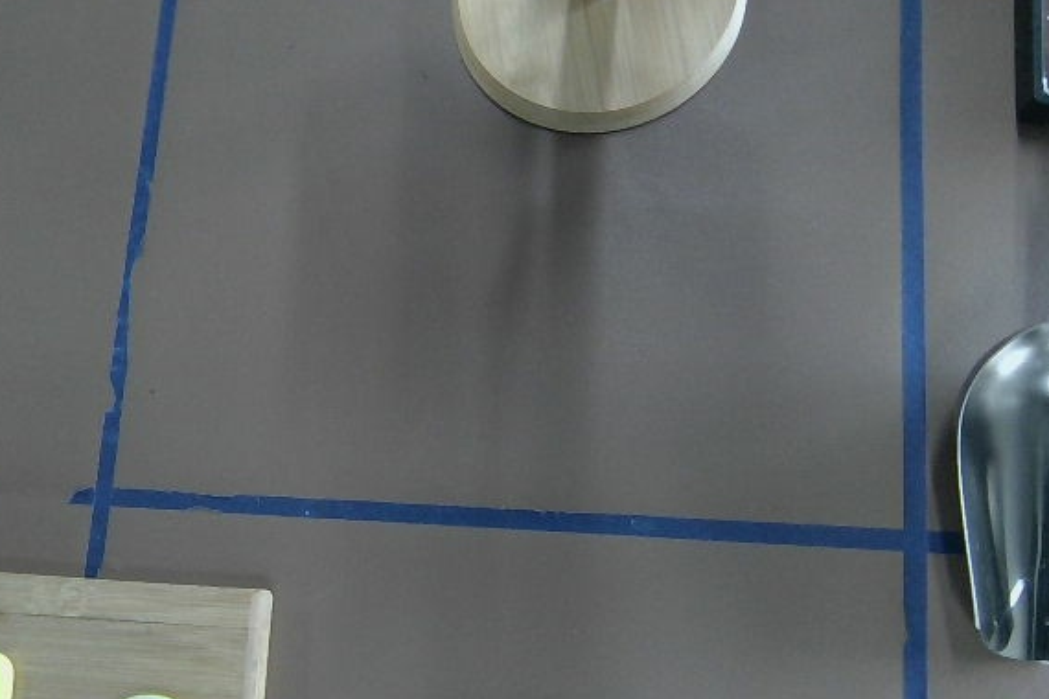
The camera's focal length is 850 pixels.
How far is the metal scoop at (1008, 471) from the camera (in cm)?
36.6
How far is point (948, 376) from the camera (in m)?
0.396
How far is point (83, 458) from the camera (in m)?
0.455
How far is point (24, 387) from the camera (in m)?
0.467
